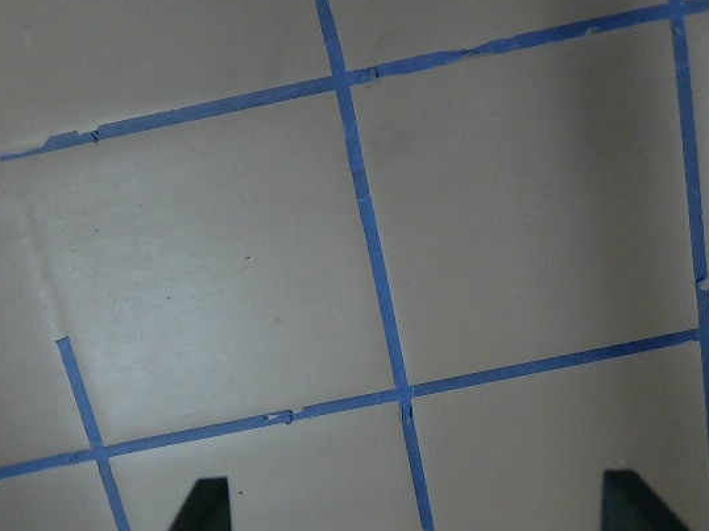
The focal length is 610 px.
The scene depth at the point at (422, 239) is 454 millimetres.
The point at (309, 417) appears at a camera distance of 484 millimetres.
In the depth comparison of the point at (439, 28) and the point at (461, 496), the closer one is the point at (439, 28).
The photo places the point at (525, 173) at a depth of 443 millimetres.
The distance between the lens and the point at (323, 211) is 450 millimetres.
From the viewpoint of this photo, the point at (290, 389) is 479 millimetres away.
